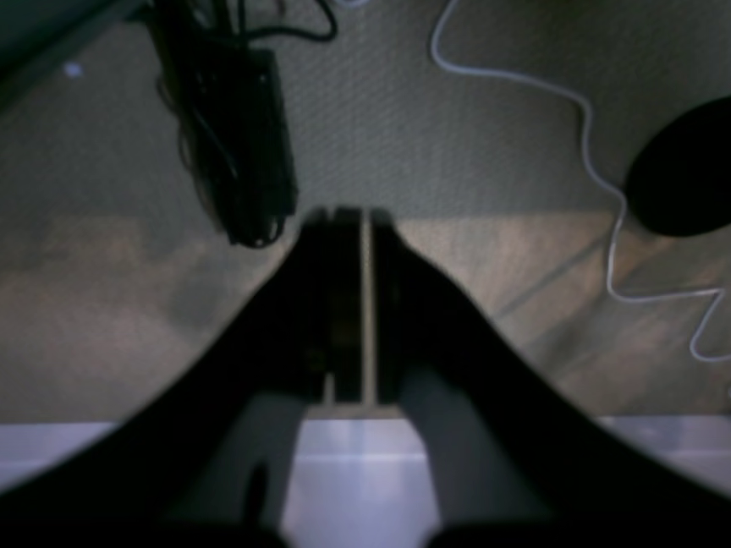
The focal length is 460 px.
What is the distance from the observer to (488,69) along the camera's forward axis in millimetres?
485

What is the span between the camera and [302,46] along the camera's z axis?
0.46 metres

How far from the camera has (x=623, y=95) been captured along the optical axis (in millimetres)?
511

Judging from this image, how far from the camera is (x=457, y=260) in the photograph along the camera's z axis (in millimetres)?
650

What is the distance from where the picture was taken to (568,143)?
0.54 m

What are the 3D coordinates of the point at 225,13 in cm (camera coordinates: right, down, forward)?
(-12.8, -23.9, 42.6)

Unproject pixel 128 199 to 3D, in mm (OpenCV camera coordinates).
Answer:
(-291, -92, 568)

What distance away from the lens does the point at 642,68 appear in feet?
1.62

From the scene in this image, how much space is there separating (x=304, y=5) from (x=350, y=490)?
782 mm

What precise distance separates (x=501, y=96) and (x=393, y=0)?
0.15 meters

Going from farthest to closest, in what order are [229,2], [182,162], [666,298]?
[666,298]
[182,162]
[229,2]

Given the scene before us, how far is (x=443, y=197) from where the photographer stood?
1.916ft

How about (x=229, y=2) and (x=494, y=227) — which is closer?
(x=229, y=2)

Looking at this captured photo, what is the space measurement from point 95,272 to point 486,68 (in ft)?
1.85

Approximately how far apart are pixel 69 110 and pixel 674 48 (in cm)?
64.1

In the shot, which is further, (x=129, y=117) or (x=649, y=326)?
(x=649, y=326)

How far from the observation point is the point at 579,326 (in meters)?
0.74
